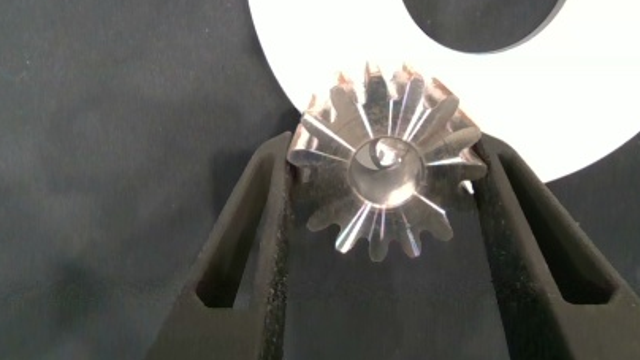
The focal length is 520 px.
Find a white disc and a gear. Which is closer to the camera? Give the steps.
White disc: pixel (564, 94), depth ≈ 15.4 cm
Gear: pixel (380, 151), depth ≈ 10.6 cm
Depths: 10.6 < 15.4
Closer to the camera: gear
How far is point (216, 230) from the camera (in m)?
0.09
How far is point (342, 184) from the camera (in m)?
0.11
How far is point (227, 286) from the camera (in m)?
0.09
